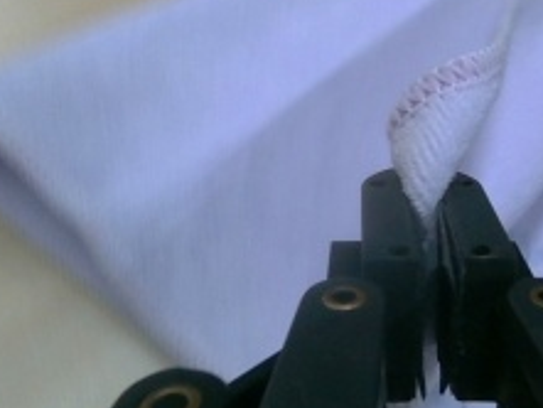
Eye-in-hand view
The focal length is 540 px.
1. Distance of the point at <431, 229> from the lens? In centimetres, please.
9.2 cm
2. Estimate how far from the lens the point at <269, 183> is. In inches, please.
8.1 in
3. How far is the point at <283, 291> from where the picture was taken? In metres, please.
0.193 m
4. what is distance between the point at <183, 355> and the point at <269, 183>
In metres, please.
0.069 m
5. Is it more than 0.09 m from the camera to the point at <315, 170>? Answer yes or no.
Yes
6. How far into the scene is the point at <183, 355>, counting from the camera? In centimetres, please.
17.3 cm
